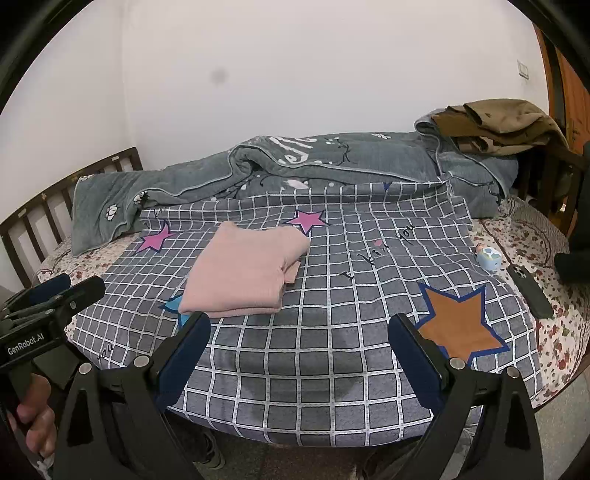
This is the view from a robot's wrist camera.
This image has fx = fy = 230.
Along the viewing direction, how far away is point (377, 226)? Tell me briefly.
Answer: 52.8 centimetres, roughly.
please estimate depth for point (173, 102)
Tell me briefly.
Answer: Approximately 86.6 centimetres.
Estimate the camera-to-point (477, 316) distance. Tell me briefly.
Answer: Maybe 25.8 centimetres.
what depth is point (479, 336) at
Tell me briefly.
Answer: Somewhere near 23.6 centimetres.
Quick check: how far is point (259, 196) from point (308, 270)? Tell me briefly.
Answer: Looks like 32.3 centimetres.
